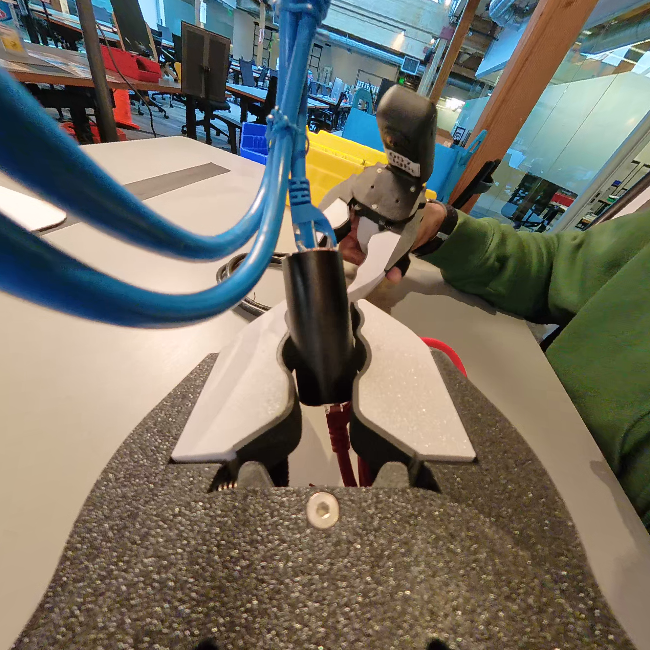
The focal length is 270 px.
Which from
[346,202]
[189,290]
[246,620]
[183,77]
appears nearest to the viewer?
[246,620]

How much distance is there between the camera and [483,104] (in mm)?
4512

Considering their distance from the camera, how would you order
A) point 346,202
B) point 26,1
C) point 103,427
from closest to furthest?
1. point 103,427
2. point 346,202
3. point 26,1

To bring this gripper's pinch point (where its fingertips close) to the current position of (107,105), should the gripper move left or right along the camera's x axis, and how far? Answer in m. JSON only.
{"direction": "left", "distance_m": 0.413}

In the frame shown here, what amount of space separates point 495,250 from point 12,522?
477 mm

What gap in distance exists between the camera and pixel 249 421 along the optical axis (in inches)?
2.75

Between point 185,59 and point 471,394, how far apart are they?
2.149m

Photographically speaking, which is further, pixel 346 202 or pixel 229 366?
pixel 346 202

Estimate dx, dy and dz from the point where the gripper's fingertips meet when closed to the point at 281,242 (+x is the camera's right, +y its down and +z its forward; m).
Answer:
(-0.062, -0.108, 0.245)

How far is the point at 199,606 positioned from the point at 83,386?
188 millimetres

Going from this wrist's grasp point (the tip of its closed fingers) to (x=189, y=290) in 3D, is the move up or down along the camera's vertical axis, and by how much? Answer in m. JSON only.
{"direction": "up", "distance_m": 0.023}

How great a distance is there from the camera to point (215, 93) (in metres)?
1.630

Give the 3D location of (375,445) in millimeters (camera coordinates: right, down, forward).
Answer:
(13, 31, 69)

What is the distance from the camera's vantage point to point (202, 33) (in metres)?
1.417

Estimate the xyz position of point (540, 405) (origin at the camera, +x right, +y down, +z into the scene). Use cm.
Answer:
(21.9, 8.1, 27.6)

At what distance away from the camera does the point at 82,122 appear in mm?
1756

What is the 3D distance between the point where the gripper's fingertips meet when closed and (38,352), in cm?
19.4

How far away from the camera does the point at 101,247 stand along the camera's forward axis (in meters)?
0.274

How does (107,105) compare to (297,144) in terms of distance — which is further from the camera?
(107,105)

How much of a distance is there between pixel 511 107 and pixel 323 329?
6.079ft

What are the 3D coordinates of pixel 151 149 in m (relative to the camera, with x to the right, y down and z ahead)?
(-0.331, -0.334, 0.521)

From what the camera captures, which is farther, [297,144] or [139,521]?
[297,144]

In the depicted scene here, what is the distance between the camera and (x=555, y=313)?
37.4 centimetres

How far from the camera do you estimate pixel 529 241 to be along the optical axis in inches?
14.52

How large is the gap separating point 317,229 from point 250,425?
7.1cm

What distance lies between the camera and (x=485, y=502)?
54 mm

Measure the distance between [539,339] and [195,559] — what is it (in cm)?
53.2
